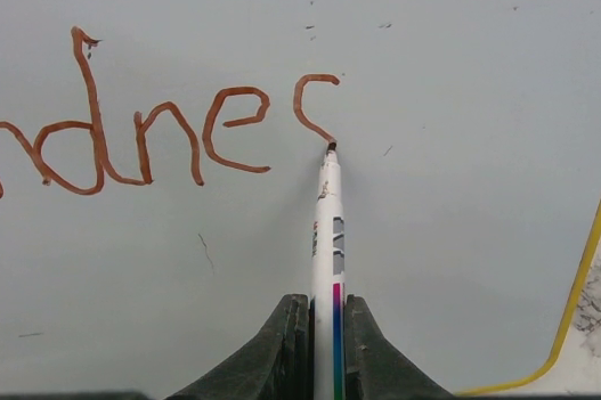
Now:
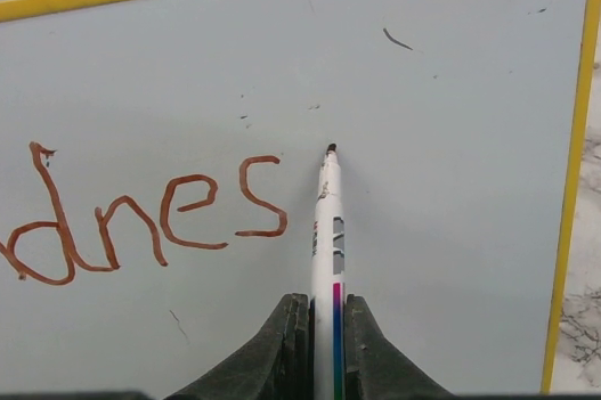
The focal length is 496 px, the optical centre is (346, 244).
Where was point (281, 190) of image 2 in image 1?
[335, 115]
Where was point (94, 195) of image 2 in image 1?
[134, 98]
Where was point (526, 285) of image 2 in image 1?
[559, 245]
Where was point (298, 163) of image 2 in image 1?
[358, 87]
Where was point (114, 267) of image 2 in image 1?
[147, 181]
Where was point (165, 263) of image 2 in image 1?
[202, 183]
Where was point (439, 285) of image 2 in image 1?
[475, 236]
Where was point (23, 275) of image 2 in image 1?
[47, 179]
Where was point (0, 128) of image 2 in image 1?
[41, 6]
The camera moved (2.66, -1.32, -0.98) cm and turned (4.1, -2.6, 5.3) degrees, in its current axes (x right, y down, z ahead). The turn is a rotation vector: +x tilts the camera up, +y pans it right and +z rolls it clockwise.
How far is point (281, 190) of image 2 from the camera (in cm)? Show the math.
Same point in image 1: (335, 115)
Lens distortion: small
Corrected for the turn = (335, 115) rotated by (-4.1, 2.6, -5.3) degrees = (347, 153)
Parallax in x = 347 − 281 = 66 px
Pixels from centre = 347 − 346 = 1 px
Depth = (focal length × move right − pixels from centre × move ahead) ÷ parallax = (496 × 2.66 − 1 × (-0.98)) ÷ 66 = (1319.36 − (-0.98)) ÷ 66 = 1320.34 ÷ 66 = 20.0 cm
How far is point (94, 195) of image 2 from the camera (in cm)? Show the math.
Same point in image 1: (134, 98)
Lens distortion: small
Corrected for the turn = (134, 98) rotated by (-4.1, 2.6, -5.3) degrees = (153, 156)
Parallax in x = 153 − 94 = 59 px
Pixels from centre = 153 − 346 = -193 px
Depth = (focal length × move right − pixels from centre × move ahead) ÷ parallax = (496 × 2.66 − (-193) × (-0.98)) ÷ 59 = (1319.36 − 189.14) ÷ 59 = 1130.22 ÷ 59 = 19.2 cm
